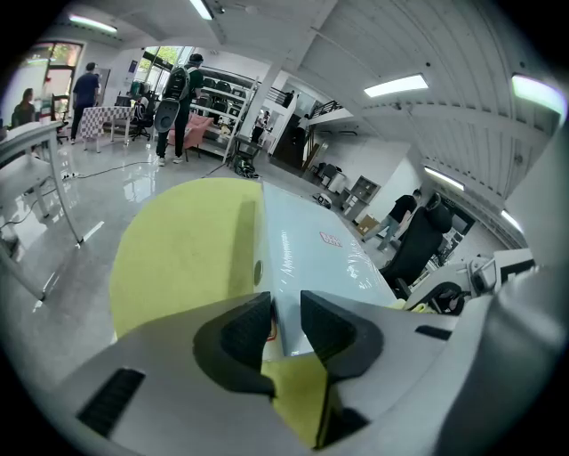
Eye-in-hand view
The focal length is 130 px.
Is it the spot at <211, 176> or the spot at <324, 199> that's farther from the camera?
Looks like the spot at <324, 199>.
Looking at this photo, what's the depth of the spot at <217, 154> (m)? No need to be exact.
Approximately 2.9 m.
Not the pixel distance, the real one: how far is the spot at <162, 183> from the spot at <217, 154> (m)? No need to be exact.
Best guess: 2.1 m.
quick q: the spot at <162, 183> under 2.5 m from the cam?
yes
